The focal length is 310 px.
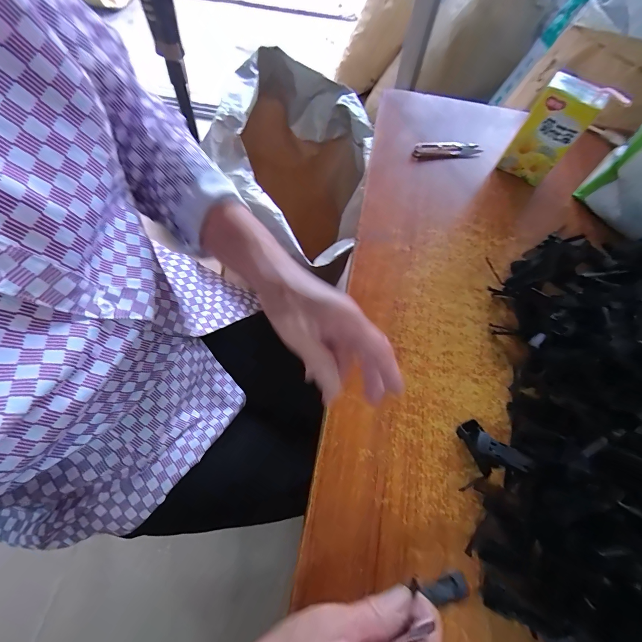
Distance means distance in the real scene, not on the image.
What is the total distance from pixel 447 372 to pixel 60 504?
0.415m

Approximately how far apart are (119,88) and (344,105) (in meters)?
0.414

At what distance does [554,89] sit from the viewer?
1.172 feet

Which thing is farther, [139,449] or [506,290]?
[506,290]

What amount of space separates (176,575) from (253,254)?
0.789 meters

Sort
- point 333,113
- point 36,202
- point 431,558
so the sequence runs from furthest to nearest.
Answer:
point 333,113, point 431,558, point 36,202

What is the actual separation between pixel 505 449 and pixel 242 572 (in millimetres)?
736

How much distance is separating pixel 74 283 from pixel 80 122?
10.3 centimetres

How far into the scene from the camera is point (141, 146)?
27.2cm

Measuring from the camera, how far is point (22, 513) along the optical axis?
0.328 m

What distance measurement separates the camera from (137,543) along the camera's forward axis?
0.695 meters

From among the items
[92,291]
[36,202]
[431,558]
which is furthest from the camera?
[431,558]

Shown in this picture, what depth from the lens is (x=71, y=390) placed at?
222 mm

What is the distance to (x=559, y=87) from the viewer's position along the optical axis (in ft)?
1.184

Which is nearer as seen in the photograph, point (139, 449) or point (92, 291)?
point (92, 291)

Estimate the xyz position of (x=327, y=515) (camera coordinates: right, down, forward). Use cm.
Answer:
(0.6, 17.0, 27.1)

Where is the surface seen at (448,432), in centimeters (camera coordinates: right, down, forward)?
(12.5, 11.0, 30.3)

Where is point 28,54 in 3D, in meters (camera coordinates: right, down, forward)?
(-0.159, -0.145, 0.168)

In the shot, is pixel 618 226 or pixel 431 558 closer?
pixel 431 558

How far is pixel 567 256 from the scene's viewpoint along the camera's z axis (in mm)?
377

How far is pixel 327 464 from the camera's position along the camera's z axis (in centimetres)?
28.8

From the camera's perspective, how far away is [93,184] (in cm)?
20.8

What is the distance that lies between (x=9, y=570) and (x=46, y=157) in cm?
78.7
